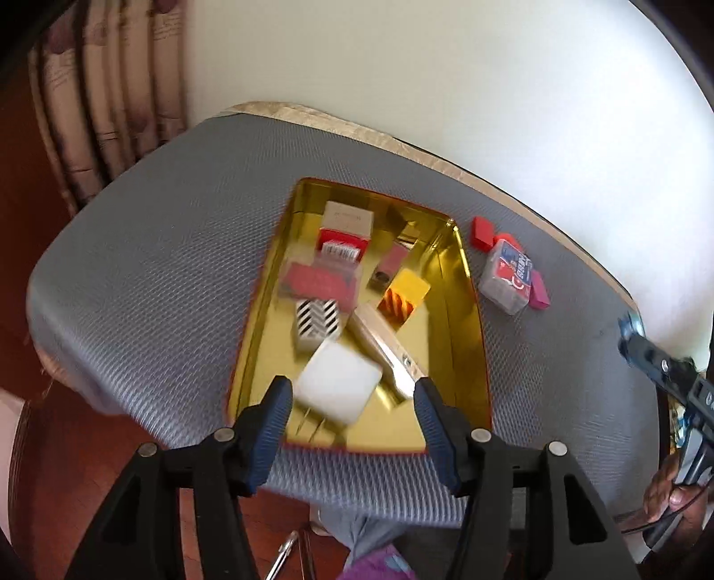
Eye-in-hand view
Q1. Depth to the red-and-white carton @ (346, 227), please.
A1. 23.5 cm.

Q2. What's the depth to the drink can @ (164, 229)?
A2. Drink can not found.

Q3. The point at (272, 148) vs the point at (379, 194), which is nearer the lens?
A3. The point at (379, 194).

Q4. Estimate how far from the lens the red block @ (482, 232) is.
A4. 34.9 cm.

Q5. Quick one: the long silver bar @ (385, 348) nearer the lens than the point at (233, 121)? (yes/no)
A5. Yes.

